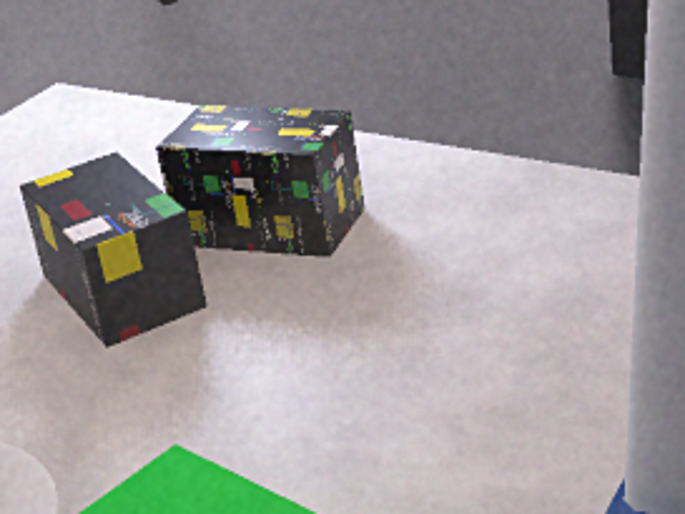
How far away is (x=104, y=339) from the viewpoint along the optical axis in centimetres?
98.1

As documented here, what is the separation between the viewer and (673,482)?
0.519 meters

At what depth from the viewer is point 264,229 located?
1050 mm

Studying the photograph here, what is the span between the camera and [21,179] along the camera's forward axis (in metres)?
1.218

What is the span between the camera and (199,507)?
77.5 centimetres

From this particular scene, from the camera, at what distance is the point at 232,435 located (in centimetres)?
88.4

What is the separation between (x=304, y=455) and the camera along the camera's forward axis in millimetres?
857

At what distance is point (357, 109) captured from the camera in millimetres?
2712
